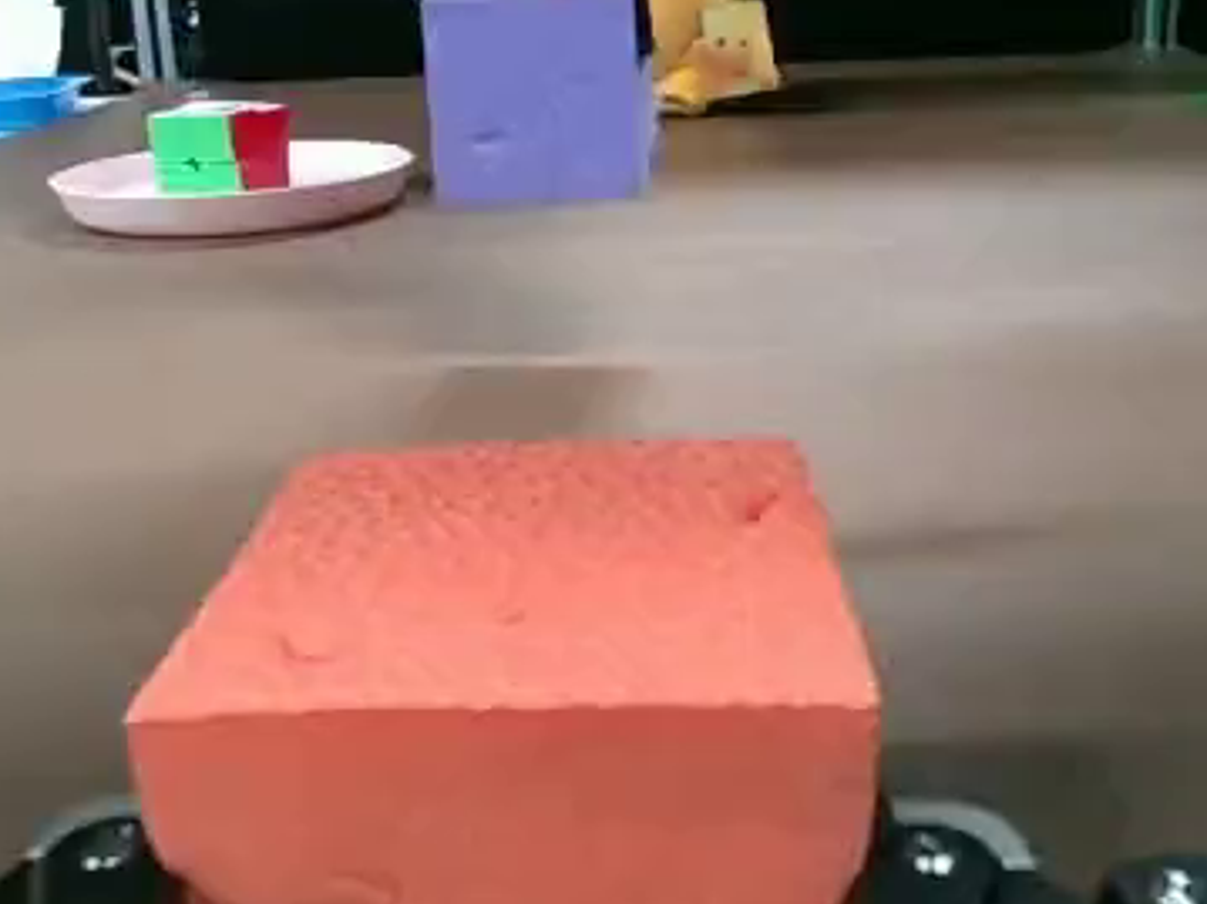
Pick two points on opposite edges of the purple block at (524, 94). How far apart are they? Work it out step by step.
Physical span ~ 11.2 cm
Edge pixels: (428, 94), (653, 94)
Span in pixels = 653 - 428 = 225 px
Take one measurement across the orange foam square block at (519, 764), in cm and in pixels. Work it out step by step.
Physical span ~ 5.9 cm
Edge pixels: (136, 764), (875, 764)
Span in pixels = 875 - 136 = 739 px
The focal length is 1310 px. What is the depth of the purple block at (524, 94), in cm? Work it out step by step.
Distance = focal length * physical span / span in pixels = 1310 * 11.2 / 225 = 65.2 cm
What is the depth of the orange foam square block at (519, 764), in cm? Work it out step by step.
Distance = focal length * physical span / span in pixels = 1310 * 5.9 / 739 = 10.5 cm
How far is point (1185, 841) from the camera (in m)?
0.177
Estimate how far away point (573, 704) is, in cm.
10.2
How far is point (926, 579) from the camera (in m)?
0.256
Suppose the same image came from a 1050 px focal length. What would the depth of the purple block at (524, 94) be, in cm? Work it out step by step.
Distance = focal length * physical span / span in pixels = 1050 * 11.2 / 225 = 52.3 cm
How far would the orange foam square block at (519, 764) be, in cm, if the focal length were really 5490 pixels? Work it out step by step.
Distance = focal length * physical span / span in pixels = 5490 * 5.9 / 739 = 43.8 cm
